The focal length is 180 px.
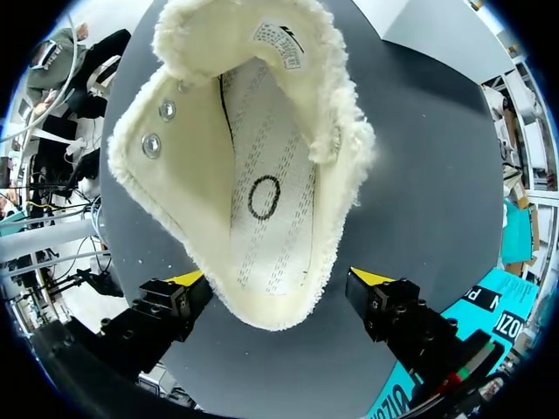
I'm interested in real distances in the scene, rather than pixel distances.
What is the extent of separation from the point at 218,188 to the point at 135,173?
66 mm

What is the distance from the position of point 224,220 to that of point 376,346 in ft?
0.781

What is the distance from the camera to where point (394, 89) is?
139mm

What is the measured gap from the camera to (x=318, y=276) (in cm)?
9.7

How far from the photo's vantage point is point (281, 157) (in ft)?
0.441

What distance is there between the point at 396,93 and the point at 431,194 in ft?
0.374

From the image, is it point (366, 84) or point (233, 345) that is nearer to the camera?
point (366, 84)

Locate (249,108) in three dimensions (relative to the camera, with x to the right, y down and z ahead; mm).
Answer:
(-26, -79, 130)

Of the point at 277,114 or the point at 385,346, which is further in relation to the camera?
the point at 385,346

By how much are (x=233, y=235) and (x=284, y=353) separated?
0.151 meters

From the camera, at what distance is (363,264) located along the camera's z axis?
153 mm

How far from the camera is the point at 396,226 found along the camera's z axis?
0.151m

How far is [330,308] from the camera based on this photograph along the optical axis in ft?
0.512

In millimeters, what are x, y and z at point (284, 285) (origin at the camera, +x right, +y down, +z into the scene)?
(2, 62, 139)

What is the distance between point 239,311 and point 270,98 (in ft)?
0.530

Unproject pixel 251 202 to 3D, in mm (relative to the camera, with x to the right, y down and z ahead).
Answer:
(-23, -4, 137)

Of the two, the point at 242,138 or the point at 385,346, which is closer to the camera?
the point at 242,138

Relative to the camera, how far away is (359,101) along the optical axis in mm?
141

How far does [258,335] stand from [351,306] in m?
0.100

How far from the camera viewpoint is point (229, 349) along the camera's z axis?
160 millimetres

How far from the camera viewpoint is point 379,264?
6.05 inches
